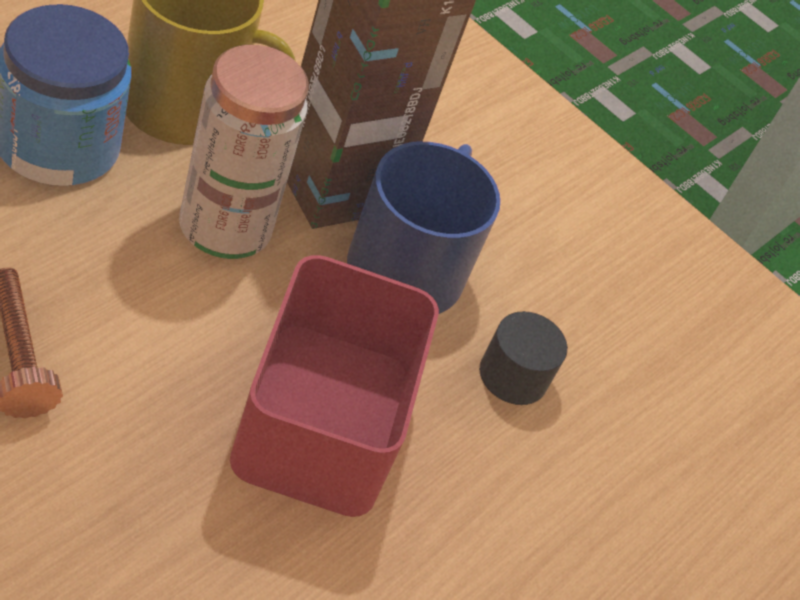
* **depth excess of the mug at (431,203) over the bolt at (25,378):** 0.19 m.
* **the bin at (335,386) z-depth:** 0.93 m.
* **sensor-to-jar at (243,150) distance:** 0.89 m.
